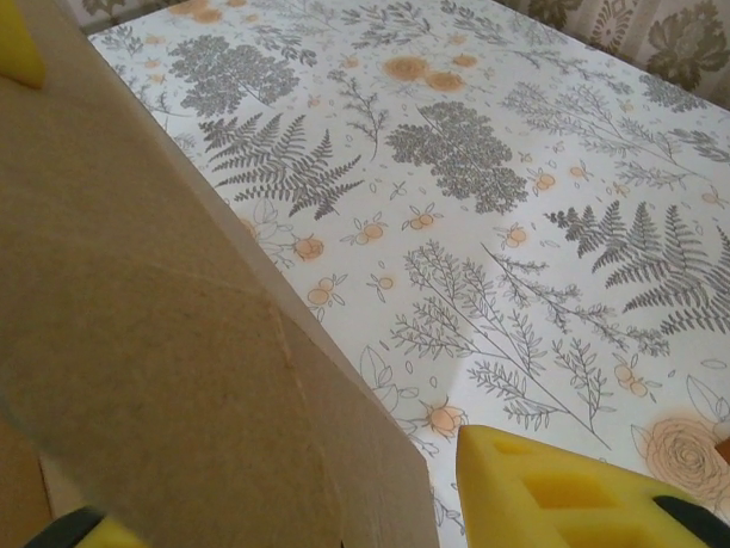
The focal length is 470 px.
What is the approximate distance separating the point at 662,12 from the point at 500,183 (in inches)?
8.90

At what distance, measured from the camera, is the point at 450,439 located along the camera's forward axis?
9.15 inches

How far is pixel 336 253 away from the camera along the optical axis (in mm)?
305

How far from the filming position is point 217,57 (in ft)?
1.491

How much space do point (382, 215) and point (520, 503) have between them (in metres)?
0.270

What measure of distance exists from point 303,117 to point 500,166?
16.7 centimetres

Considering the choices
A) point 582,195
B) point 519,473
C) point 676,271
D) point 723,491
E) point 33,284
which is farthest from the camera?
point 582,195

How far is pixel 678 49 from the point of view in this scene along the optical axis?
0.390 meters

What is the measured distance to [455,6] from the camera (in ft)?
1.610

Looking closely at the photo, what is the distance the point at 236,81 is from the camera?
1.406 feet

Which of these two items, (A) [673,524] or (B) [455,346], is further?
(B) [455,346]

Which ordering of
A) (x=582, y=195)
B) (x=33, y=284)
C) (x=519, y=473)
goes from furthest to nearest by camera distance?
1. (x=582, y=195)
2. (x=519, y=473)
3. (x=33, y=284)

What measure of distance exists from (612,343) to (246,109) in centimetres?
33.5

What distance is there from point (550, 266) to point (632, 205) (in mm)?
84

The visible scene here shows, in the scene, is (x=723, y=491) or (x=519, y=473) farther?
(x=723, y=491)

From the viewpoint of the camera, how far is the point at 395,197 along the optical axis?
0.332 metres

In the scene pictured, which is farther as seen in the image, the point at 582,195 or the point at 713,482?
the point at 582,195

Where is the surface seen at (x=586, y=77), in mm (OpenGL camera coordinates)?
(196, 174, -405)

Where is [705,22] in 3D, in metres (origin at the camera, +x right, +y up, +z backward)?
(0.273, 0.202, -0.364)

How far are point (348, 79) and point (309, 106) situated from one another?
0.168 feet

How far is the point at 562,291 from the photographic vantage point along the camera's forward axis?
0.913ft

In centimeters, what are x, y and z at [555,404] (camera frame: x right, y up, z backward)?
(9.9, -6.8, -24.0)

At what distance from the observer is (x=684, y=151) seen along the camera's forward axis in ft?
1.126
